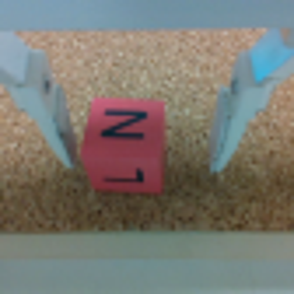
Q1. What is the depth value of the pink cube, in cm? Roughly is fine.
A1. 15

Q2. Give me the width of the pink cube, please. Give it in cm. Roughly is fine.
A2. 3

